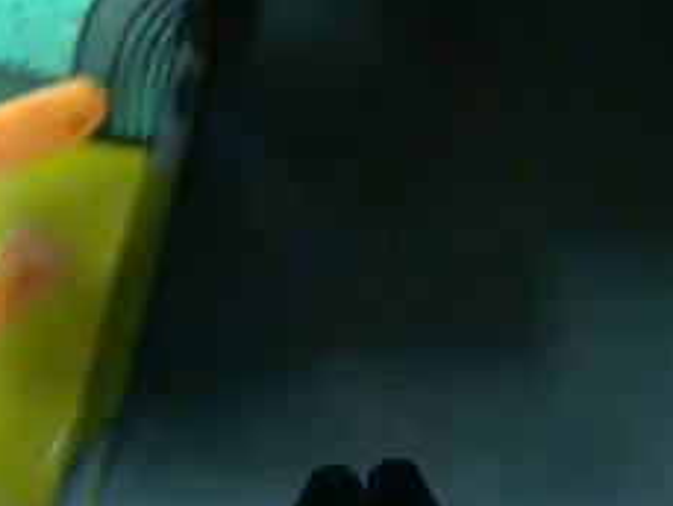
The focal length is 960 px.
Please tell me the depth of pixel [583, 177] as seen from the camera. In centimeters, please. 12.0cm
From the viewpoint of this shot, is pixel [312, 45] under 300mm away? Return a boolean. true
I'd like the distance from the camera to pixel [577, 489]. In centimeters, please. 12.6cm
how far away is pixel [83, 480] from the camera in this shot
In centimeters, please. 10.0cm
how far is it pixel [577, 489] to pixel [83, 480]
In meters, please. 0.063m
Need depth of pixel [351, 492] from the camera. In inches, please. 3.5in
